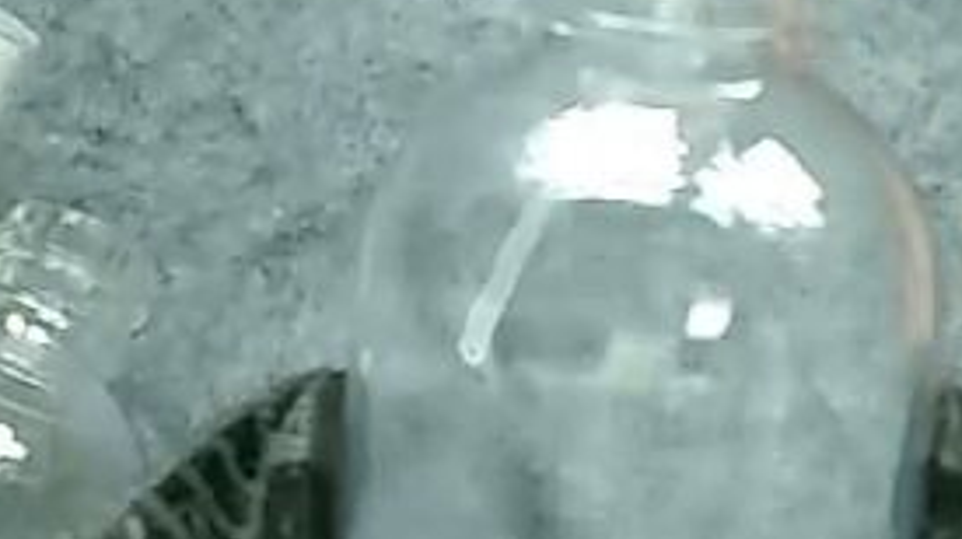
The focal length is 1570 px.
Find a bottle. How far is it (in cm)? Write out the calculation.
Location: (645, 306)
Edge pixels: (360, 378), (909, 409)
Apparent span = √((909 - 360)² + (409 - 378)²) = 550 px
Actual span ≈ 4.0 cm
Distance = focal length × actual span / apparent span = 1570 × 4.0 / 550 = 11.4 cm
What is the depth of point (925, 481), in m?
0.12
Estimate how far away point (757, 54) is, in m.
0.11
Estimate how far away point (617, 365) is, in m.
0.11
